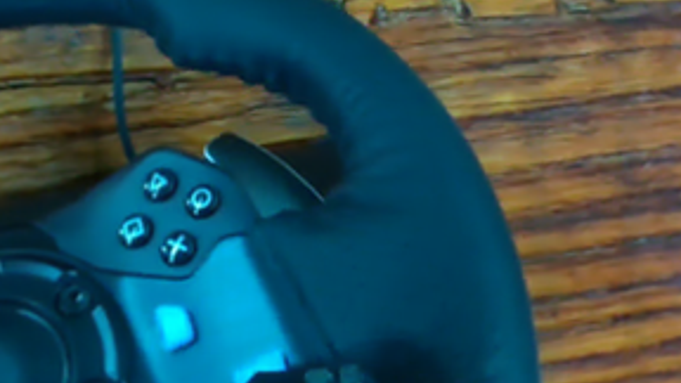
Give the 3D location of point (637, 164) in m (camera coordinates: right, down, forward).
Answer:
(0.128, -0.012, 0.462)

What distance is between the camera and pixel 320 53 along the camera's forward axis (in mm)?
303

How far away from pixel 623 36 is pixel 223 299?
0.755 feet

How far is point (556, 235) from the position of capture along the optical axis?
1.543 feet

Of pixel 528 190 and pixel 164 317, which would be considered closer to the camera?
pixel 164 317

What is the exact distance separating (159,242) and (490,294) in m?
0.093

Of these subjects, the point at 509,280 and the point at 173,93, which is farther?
the point at 173,93

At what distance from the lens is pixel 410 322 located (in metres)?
0.275

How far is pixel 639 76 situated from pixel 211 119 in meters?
0.180

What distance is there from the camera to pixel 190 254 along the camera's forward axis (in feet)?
0.966

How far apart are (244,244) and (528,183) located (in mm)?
199

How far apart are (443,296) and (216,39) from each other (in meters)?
0.102

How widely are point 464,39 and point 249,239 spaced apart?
174mm

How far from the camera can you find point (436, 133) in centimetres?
29.2

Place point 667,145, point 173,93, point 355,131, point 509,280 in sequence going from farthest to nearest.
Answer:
point 667,145
point 173,93
point 355,131
point 509,280

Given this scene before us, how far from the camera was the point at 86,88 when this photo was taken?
425mm

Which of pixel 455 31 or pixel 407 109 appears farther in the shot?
pixel 455 31

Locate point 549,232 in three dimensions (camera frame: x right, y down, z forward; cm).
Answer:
(9.2, 1.8, 47.0)

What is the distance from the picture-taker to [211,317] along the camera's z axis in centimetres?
28.9

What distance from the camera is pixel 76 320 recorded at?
0.948 feet

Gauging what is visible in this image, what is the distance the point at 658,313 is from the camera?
0.490 meters

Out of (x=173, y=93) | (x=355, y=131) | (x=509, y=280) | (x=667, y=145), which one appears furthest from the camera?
(x=667, y=145)

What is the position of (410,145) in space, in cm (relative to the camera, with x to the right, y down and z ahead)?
(1.9, -1.3, 29.2)
